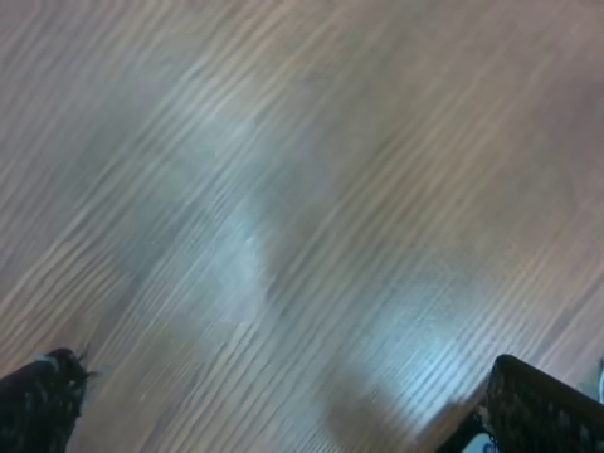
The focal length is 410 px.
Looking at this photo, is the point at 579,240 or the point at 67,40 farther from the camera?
the point at 579,240

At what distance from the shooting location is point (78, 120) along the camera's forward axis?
0.32 metres

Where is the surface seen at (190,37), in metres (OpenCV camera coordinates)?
(-0.090, -0.152, 0.324)

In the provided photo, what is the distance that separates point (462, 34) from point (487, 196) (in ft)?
0.44

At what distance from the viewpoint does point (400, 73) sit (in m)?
0.33

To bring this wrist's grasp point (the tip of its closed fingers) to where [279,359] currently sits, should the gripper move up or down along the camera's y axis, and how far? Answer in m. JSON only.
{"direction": "down", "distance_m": 0.077}

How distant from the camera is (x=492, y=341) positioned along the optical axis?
1.151 ft

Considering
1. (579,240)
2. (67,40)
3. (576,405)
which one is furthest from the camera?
(579,240)

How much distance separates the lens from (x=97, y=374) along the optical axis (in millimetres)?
336

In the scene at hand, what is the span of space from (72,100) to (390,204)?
27.2 cm

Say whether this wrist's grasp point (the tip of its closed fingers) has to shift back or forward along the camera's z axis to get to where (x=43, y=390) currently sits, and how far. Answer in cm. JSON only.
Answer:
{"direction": "back", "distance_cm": 1.9}

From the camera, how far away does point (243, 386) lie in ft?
1.12

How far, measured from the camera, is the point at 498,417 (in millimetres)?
92

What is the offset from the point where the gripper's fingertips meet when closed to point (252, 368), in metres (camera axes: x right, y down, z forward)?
(-0.039, 0.084, 0.247)

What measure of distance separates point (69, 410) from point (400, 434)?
1.082 feet

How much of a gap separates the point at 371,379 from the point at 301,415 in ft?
0.22

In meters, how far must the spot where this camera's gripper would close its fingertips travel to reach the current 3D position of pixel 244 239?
0.24

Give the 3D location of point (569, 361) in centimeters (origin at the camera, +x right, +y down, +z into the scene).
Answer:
(23.1, 11.7, 35.6)

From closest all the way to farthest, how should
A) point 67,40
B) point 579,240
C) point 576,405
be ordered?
point 576,405
point 67,40
point 579,240

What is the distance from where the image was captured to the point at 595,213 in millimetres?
349

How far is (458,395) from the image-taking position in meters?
0.35

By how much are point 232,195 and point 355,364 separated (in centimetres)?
17.5

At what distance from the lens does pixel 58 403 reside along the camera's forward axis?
0.262 ft

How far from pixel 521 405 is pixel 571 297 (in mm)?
329

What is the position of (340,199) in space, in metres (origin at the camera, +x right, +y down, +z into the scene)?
(0.031, -0.022, 0.337)

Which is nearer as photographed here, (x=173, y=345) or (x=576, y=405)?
(x=576, y=405)

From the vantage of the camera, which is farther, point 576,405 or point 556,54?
point 556,54
